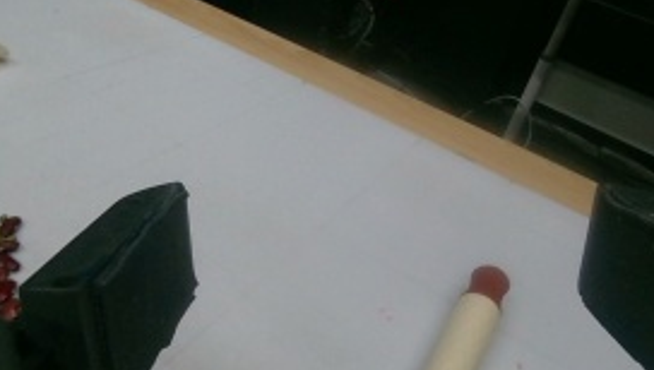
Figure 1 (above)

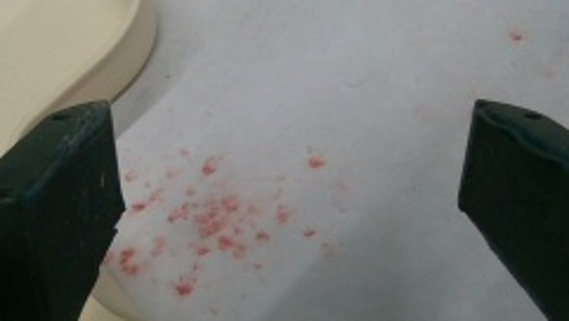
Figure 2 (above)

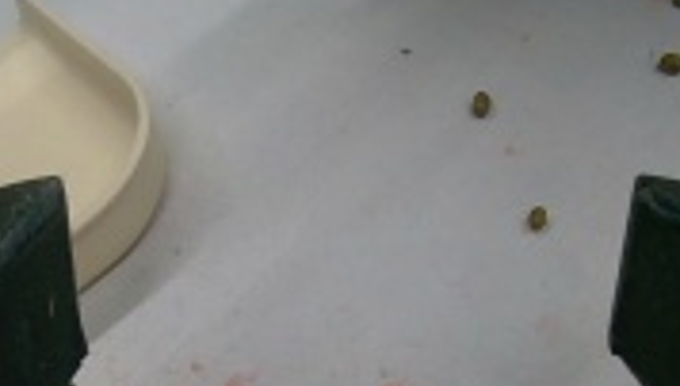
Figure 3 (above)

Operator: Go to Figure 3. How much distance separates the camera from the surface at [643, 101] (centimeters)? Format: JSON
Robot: {"estimate_cm": 19.5}
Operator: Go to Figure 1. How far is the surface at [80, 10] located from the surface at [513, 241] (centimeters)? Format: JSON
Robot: {"estimate_cm": 44.2}
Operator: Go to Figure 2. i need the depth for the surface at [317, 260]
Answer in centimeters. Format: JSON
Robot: {"estimate_cm": 13.5}
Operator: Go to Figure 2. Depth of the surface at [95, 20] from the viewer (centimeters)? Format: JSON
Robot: {"estimate_cm": 19.5}
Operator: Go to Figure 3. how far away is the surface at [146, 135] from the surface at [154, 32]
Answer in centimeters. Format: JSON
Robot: {"estimate_cm": 6.7}
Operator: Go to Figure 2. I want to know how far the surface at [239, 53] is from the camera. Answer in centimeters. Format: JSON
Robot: {"estimate_cm": 17.3}
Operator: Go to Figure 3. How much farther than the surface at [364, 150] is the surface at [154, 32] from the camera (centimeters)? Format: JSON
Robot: {"estimate_cm": 4.6}
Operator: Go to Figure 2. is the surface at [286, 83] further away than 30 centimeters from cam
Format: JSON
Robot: {"estimate": false}
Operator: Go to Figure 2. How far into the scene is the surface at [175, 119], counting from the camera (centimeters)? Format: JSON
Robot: {"estimate_cm": 16.6}
